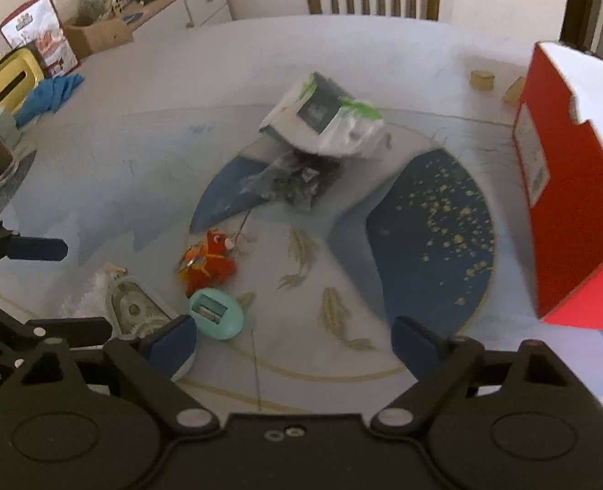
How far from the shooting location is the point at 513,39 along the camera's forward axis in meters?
0.413

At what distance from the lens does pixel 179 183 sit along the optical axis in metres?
0.310

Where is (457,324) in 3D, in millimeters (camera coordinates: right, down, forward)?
(101, 52, 202)

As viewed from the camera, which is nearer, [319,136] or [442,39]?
[319,136]

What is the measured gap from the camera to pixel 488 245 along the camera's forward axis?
0.752 ft

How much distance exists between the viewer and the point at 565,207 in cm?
17.2

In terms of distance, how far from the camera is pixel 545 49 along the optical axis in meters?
0.196

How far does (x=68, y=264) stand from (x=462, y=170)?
1.243ft

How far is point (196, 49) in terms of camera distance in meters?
0.502

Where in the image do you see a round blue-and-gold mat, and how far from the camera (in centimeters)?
(435,235), 24.1 centimeters

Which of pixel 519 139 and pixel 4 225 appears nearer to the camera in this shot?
pixel 519 139

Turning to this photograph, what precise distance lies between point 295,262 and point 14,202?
1.407 feet

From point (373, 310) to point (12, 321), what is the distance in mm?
217

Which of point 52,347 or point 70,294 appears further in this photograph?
point 70,294

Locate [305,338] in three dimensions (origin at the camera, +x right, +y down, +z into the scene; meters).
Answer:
(0.003, 0.060, 0.213)

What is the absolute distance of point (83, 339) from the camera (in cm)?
16.5

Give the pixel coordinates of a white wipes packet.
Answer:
(325, 119)

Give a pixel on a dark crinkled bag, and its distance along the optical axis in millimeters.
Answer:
(298, 180), 246 millimeters

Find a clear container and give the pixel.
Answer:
(134,307)

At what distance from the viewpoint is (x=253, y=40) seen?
18.88 inches

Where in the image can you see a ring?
(207,262)

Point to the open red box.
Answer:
(576, 198)

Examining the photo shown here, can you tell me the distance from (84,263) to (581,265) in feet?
1.262
